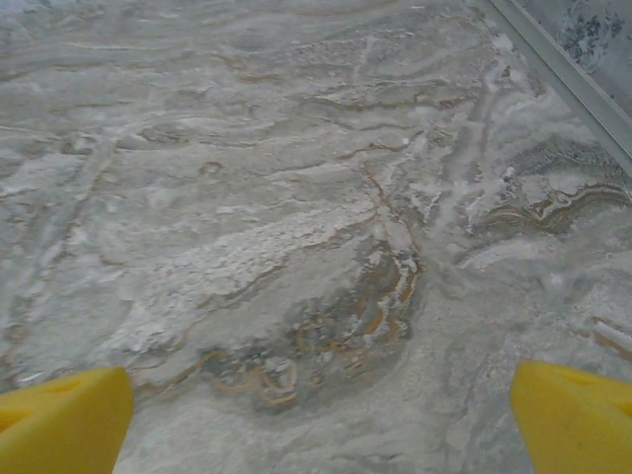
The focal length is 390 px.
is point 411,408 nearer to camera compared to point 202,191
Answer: Yes
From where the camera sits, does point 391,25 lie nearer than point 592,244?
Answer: No
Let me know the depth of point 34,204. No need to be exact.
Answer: 243 mm, roughly.
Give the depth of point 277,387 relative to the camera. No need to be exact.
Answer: 171 mm from the camera.
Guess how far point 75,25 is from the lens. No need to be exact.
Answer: Point 75,25 sits about 360 mm away.
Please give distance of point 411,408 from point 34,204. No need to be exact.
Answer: Around 252 mm, point to point.
